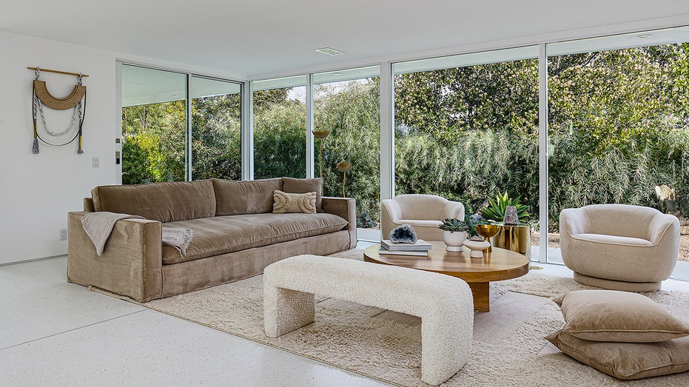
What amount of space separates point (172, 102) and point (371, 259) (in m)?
4.34

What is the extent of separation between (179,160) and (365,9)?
3.63 metres

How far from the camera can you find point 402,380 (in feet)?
7.20

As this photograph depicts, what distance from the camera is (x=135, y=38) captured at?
199 inches

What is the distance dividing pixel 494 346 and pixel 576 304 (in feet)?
1.58

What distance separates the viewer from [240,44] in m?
5.32

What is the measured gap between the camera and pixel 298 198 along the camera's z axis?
552 cm

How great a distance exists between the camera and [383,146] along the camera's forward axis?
240 inches

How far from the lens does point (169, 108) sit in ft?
20.9

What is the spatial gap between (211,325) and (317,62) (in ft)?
14.0

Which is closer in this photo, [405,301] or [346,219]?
[405,301]

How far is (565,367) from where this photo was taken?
7.67ft

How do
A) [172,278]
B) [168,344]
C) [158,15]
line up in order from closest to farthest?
[168,344]
[172,278]
[158,15]

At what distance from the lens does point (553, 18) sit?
4340mm

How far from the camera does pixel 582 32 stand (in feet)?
15.5

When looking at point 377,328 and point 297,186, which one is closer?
point 377,328

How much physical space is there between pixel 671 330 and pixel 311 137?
207 inches

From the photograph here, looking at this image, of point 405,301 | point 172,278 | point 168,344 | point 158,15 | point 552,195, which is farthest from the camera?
point 552,195

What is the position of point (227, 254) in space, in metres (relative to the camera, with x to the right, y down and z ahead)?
(-0.99, 0.52, 4.02)

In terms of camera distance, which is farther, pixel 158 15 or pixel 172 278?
pixel 158 15

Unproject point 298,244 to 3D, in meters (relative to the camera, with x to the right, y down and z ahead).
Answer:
(-0.46, 0.51, 4.79)

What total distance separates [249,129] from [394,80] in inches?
99.9

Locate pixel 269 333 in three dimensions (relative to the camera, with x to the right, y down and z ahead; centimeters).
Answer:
(-43, 80, 273)
